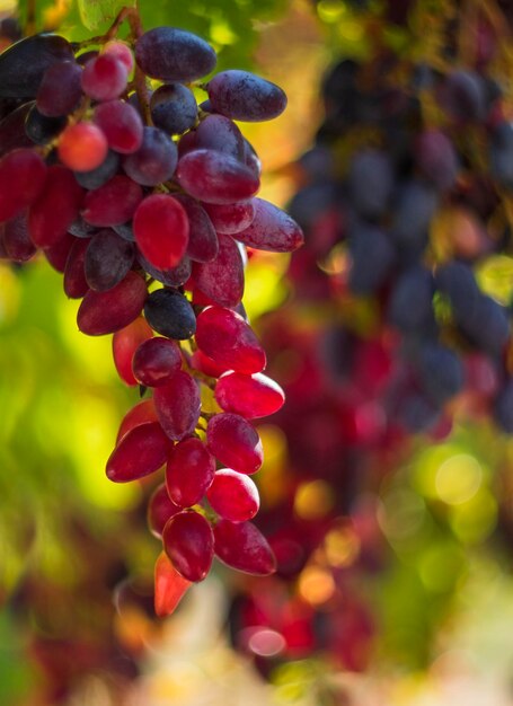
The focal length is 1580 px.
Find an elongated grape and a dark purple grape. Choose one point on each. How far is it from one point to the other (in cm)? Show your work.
Elongated grape: pixel (215, 177), depth ≈ 50.7 cm
Dark purple grape: pixel (174, 55), depth ≈ 52.8 cm
Offset across the image ≈ 4.5 cm
Depth offset = 52.8 − 50.7 = 2.1 cm
Distance = √(offset across the image² + depth offset²) = √(4.5² + 2.1²) = 5.0 cm
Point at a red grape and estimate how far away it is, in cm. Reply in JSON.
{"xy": [189, 544], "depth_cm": 52.7}
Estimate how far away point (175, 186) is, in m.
0.528
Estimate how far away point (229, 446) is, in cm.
53.8
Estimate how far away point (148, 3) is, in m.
0.669
